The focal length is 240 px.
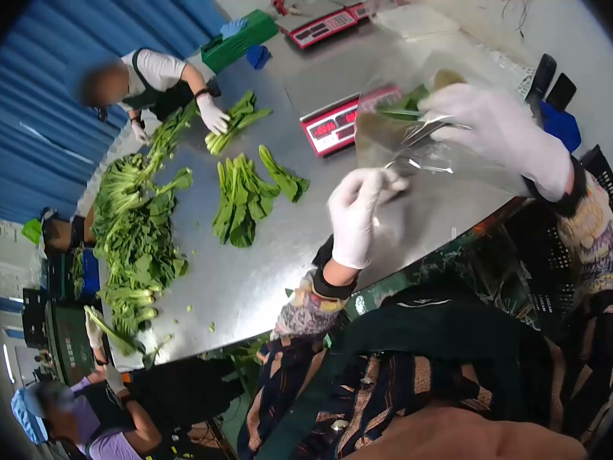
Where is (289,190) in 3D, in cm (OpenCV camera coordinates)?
(-4.6, -10.9, 63.8)

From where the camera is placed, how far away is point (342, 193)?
0.254 meters

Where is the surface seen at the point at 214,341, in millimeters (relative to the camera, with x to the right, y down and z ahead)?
(-291, 354, 645)

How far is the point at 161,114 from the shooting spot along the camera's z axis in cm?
101.2

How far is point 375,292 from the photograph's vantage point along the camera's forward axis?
124.7cm

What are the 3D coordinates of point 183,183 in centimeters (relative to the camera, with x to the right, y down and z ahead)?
(-51.1, -19.4, 86.5)

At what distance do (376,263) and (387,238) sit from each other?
63 mm

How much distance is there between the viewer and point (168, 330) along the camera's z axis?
734 millimetres

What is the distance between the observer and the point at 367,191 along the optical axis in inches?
8.84

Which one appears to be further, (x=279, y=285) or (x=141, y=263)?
(x=141, y=263)

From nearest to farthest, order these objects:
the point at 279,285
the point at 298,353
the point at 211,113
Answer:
the point at 298,353, the point at 279,285, the point at 211,113

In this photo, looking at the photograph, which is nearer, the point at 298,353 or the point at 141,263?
the point at 298,353

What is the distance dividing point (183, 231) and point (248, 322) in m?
0.440

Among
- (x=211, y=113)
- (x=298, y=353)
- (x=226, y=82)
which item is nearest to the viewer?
(x=298, y=353)

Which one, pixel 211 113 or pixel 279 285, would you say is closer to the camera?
pixel 279 285

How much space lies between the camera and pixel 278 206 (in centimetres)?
66.5

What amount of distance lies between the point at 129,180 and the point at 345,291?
1.332 meters

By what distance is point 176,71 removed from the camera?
725 millimetres

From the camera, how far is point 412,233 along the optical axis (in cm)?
51.1

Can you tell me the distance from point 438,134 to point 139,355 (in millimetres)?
1283

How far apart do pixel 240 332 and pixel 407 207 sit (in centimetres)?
56.2

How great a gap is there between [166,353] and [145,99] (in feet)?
4.028

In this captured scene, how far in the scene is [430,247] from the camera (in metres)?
0.489
